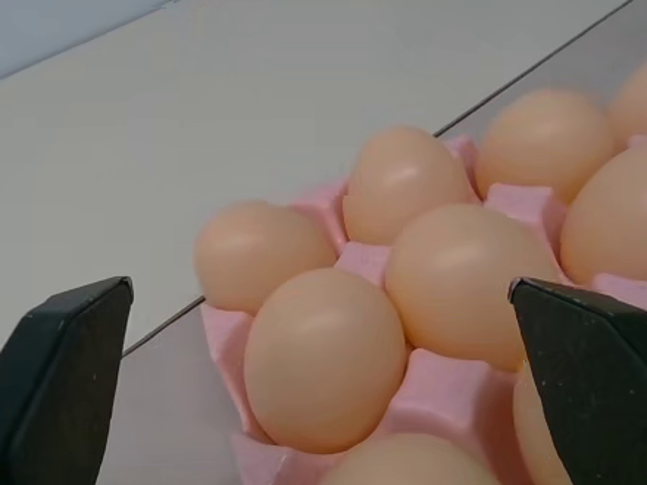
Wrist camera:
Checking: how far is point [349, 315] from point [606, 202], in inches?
2.8 inches
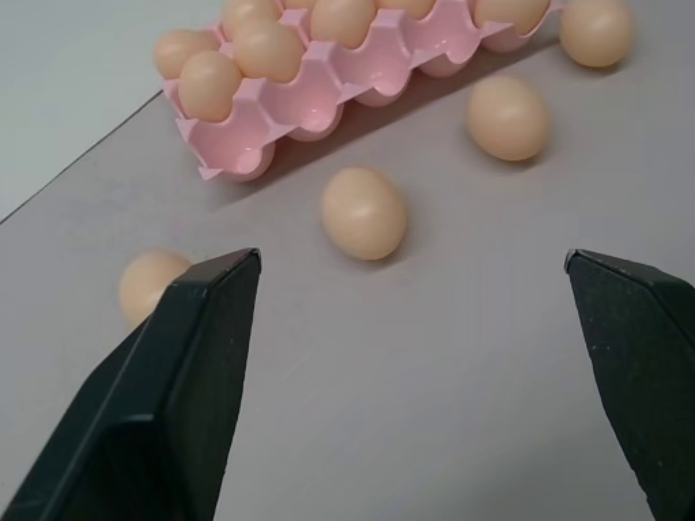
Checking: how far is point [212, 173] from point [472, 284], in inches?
5.7 inches
